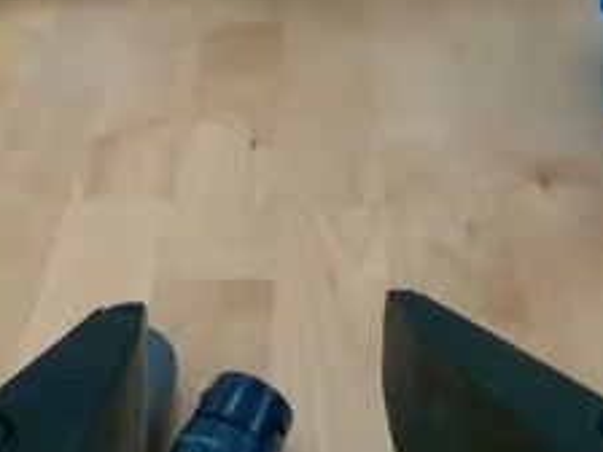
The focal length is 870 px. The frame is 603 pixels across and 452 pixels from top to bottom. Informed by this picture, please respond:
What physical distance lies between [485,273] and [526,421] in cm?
28.1

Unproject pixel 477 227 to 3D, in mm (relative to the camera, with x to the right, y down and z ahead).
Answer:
(71, 0, 372)

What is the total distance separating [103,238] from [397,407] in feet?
0.93

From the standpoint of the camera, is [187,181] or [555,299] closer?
[555,299]

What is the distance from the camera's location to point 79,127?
17.04 inches

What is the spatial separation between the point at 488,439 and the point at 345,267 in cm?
27.4

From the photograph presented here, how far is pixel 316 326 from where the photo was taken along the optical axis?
332 mm

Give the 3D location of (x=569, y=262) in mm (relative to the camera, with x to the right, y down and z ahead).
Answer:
(101, 13, 355)

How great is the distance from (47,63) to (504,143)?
0.834ft

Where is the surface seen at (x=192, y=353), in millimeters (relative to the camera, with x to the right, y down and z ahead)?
(-41, 47, 321)

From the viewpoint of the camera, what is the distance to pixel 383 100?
44.4 centimetres

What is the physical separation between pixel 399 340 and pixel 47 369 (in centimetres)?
4.0

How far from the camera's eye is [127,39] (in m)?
0.50

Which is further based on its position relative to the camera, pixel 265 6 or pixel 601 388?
pixel 265 6

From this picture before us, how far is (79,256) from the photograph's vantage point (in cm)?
36.1

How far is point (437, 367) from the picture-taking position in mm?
91

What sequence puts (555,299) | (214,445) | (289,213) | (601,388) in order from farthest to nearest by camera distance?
(289,213) > (555,299) > (601,388) > (214,445)

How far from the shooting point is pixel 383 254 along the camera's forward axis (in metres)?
0.36

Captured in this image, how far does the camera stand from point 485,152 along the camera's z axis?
1.348ft

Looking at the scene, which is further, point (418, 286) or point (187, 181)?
point (187, 181)

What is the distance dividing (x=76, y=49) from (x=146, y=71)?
0.175 ft

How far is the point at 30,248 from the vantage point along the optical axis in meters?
0.37

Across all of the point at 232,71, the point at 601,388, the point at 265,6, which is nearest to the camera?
the point at 601,388
